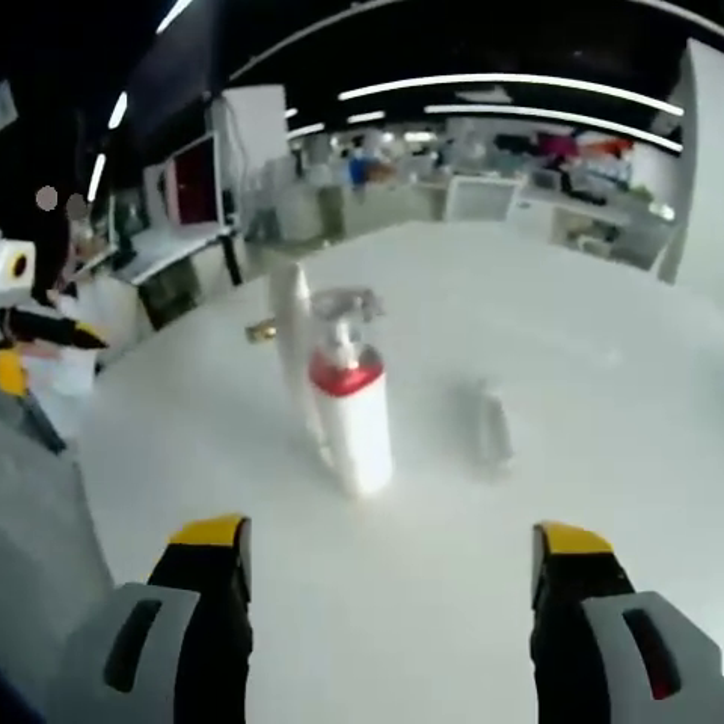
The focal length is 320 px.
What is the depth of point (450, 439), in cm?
29.7
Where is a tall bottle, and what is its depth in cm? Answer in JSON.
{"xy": [347, 370], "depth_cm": 17.6}
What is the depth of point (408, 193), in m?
2.37
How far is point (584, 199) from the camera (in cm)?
219.7
